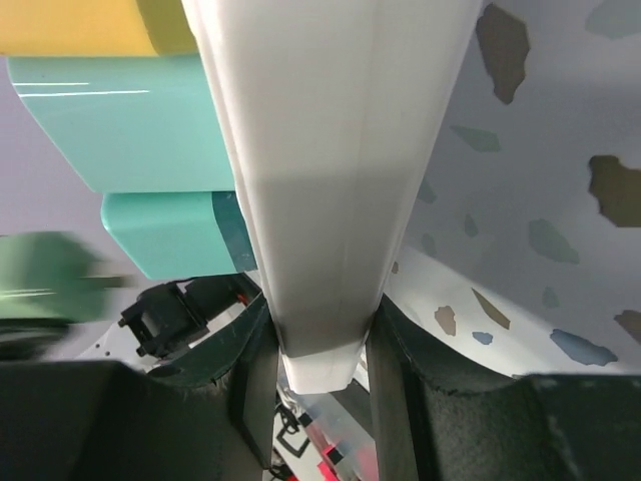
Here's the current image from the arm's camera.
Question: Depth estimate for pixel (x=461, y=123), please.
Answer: about 10.5 cm

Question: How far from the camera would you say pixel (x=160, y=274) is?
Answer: about 13.9 cm

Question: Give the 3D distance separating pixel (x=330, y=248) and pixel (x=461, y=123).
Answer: about 5.1 cm

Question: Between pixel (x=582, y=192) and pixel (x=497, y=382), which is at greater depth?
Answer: pixel (x=582, y=192)

